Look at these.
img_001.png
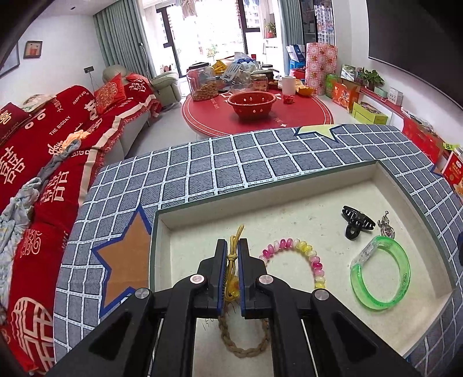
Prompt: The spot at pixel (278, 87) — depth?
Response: ~0.83 metres

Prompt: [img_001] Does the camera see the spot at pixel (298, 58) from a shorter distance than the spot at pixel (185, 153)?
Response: no

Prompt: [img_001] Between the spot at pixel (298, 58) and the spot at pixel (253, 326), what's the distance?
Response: ~3.14 metres

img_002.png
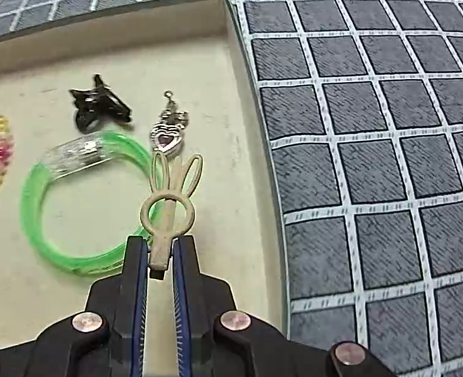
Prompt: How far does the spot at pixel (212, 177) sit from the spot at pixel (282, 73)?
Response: ~0.08 metres

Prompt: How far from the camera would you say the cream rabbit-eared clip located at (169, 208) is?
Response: ~0.14 metres

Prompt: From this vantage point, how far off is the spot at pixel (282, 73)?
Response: ~0.23 metres

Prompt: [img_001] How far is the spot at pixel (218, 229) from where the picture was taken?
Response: ~0.19 metres

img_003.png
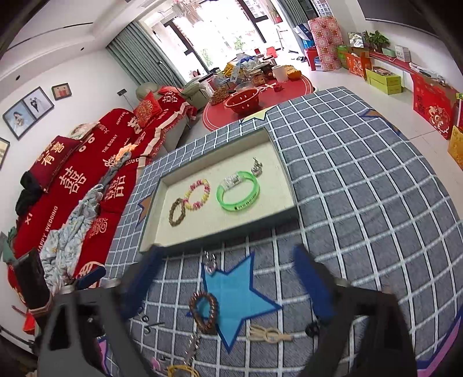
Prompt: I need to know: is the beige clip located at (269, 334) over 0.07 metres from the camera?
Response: yes

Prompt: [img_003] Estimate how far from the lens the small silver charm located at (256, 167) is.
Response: ~0.32 metres

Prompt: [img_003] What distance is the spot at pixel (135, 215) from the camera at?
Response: ~0.47 metres

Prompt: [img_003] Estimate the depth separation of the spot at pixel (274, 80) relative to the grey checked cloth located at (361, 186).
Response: ~0.72 metres

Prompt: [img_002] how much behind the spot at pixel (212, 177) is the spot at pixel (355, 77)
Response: ~0.03 metres

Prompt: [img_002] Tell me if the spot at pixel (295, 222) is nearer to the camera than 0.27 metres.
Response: yes

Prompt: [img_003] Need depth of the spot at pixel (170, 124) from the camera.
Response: ~1.69 metres

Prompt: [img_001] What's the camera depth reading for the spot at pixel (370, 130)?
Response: ~0.29 metres

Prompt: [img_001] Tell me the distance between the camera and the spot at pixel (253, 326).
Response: ~0.12 metres

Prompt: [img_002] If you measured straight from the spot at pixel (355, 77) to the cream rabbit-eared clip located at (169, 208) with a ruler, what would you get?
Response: ~0.15 metres

